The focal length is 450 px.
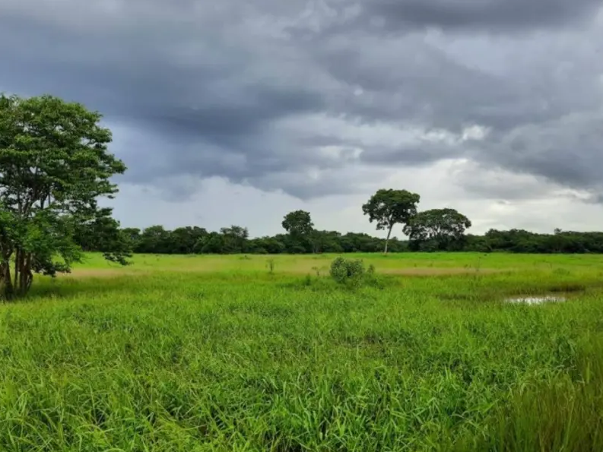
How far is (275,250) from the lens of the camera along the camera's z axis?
70822mm

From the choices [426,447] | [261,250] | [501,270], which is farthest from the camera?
[261,250]

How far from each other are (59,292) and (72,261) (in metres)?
3.35

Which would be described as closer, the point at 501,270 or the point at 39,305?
the point at 39,305

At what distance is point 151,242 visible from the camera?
66.1m

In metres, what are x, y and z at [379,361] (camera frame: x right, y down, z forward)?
(1.22, 2.13, 6.96)

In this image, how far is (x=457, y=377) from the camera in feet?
20.9

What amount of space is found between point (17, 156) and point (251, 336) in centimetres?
1331

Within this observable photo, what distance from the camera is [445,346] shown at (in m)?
8.05

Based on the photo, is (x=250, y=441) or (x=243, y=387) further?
(x=243, y=387)

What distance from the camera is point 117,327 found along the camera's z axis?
1052 cm

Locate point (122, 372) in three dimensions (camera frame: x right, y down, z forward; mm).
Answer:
(-2591, 2122, 6443)

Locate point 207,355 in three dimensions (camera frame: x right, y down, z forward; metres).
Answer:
(-1.58, 2.19, 7.50)

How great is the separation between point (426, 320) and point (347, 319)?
1.92m

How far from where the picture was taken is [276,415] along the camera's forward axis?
4776mm

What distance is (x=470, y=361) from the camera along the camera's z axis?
23.7 feet

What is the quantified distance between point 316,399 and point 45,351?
5.72 m

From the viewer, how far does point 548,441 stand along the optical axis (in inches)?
146

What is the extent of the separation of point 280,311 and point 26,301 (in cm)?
986

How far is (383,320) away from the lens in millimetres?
11104

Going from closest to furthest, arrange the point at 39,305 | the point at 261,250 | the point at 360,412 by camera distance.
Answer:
the point at 360,412
the point at 39,305
the point at 261,250

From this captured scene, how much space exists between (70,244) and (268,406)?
1468 cm

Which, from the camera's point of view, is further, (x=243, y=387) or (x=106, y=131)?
(x=106, y=131)
